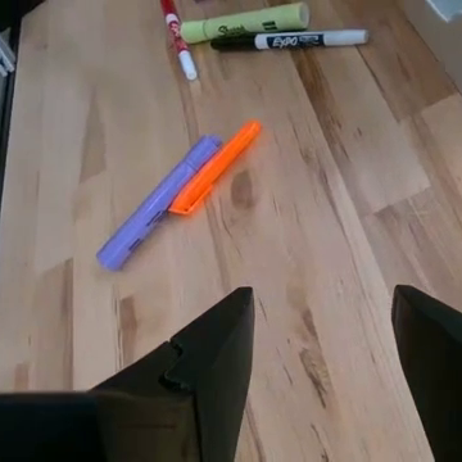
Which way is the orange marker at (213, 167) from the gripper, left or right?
Left.
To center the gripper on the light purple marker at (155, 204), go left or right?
Left.
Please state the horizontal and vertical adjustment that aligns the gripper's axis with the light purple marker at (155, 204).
Left: 10.4 cm, then down: 3.0 cm.
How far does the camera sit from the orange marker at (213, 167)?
29.2 cm.
